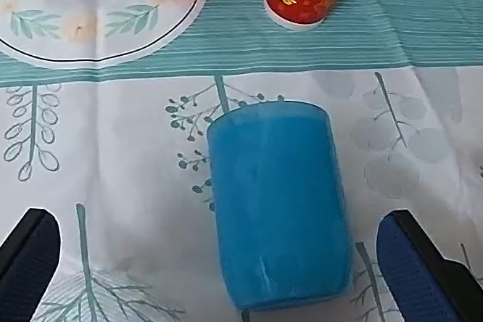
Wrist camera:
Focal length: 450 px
To pick up the blue cup at 281,228, how wide is it across? Measure in mm.
66
Work out how far the blue cup at 281,228 is from the camera's viewpoint. Measure in mm.
202
